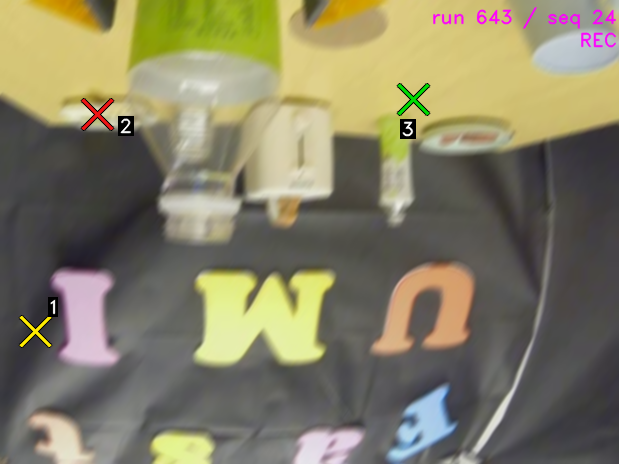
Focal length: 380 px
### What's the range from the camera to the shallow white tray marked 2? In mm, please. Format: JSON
{"estimate_mm": 531}

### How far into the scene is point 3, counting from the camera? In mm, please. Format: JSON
{"estimate_mm": 555}

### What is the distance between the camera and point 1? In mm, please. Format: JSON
{"estimate_mm": 731}

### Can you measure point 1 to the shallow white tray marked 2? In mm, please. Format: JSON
{"estimate_mm": 657}

